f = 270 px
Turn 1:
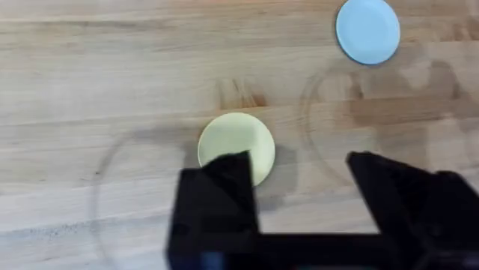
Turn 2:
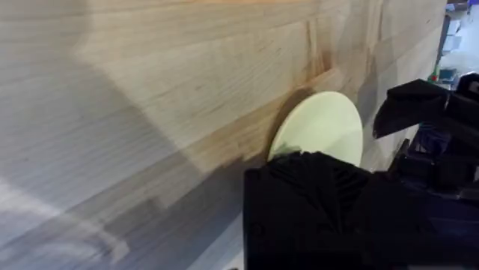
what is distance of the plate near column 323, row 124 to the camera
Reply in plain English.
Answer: Around 22.0 cm.
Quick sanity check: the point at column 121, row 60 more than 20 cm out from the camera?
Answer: No
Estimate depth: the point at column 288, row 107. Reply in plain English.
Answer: Somewhere near 20.8 cm.
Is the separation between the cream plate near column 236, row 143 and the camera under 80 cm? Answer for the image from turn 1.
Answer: Yes
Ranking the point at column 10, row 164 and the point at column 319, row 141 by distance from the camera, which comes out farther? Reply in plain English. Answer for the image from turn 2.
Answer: The point at column 319, row 141 is further.
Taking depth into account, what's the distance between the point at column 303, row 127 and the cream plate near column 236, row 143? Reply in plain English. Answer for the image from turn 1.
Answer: Looks like 10.9 cm.
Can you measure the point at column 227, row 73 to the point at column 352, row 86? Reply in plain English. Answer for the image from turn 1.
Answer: Roughly 20.8 cm.
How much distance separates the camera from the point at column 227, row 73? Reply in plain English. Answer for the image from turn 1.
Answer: That's 41.2 cm.
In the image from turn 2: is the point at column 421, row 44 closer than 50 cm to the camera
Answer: No
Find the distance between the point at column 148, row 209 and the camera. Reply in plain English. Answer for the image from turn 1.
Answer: Somewhere near 38.5 cm.
